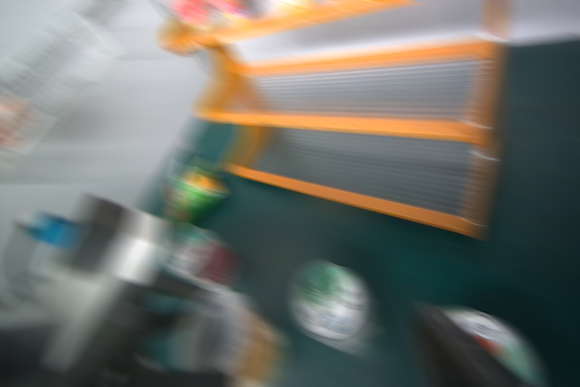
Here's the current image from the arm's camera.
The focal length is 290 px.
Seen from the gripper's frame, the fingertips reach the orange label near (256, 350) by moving 17 millimetres left, 137 millimetres down and 77 millimetres forward.
